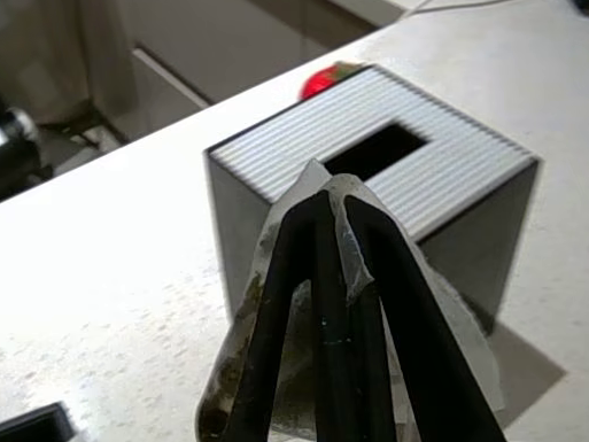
in the picture how much farther away pixel (362, 60) is than pixel (330, 295)
Answer:
64.1 cm
Which is nearest the camera out of pixel (540, 133) and pixel (376, 79)?
Answer:
pixel (376, 79)
Which one is farther, camera-wise: pixel (558, 140) or pixel (529, 369)?
Answer:
pixel (558, 140)
Straight-line distance, pixel (362, 60) to pixel (540, 133)?
Answer:
18.9 cm
